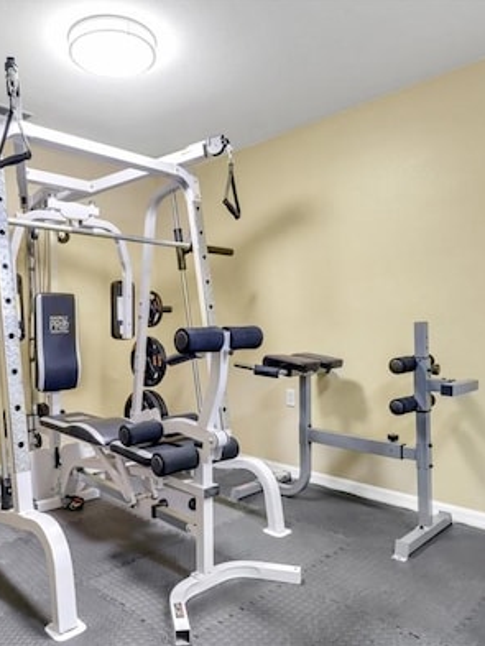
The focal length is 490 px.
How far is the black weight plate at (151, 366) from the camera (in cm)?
340.0
